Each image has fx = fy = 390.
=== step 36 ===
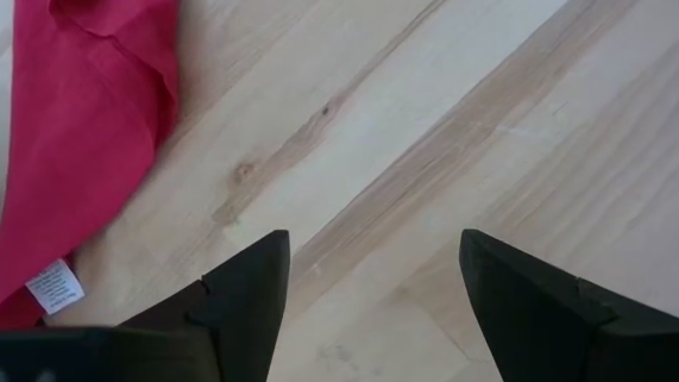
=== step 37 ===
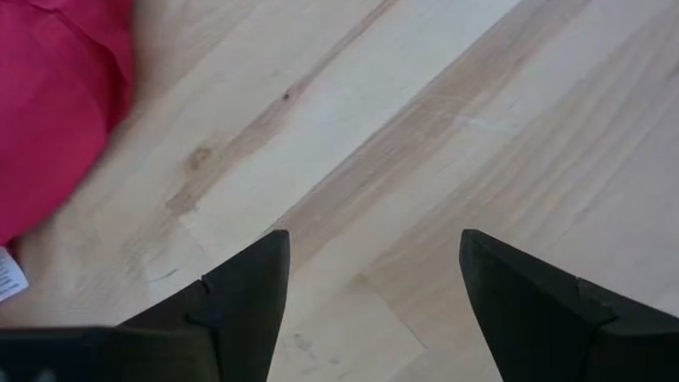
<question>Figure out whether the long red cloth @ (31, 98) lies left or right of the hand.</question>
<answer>left</answer>
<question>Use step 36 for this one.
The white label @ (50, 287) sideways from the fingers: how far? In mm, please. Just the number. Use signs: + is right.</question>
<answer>-189</answer>
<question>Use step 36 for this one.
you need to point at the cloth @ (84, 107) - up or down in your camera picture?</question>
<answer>up</answer>
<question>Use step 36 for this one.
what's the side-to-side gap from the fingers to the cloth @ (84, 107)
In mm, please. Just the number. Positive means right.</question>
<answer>-164</answer>
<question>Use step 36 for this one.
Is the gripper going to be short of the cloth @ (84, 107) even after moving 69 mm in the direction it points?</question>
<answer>yes</answer>
